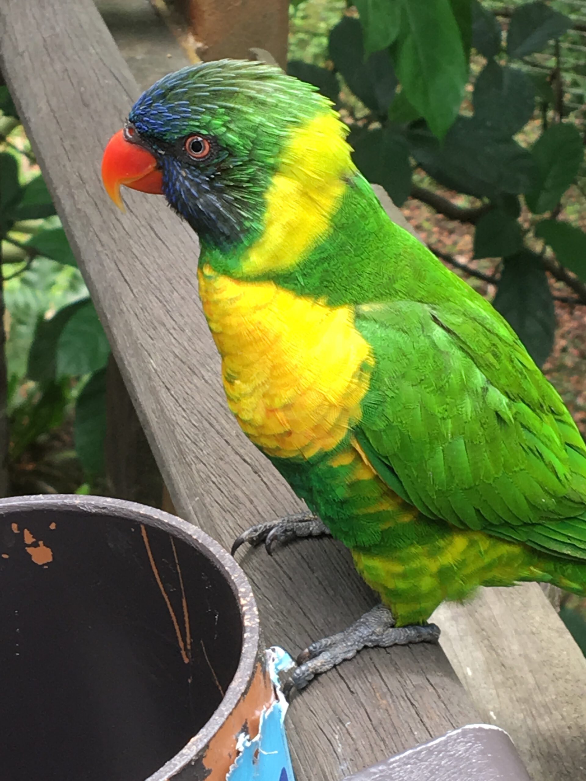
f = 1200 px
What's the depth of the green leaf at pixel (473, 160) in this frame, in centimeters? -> Around 55.3 centimetres.
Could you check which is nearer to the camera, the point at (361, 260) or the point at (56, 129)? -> That's the point at (361, 260).
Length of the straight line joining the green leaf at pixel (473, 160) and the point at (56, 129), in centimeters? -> About 22.1 centimetres apart.
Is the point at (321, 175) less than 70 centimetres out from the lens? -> yes
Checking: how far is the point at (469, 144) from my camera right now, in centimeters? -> Roughly 55.3 centimetres from the viewpoint.
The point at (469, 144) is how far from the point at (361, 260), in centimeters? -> Straight line: 28.1 centimetres.
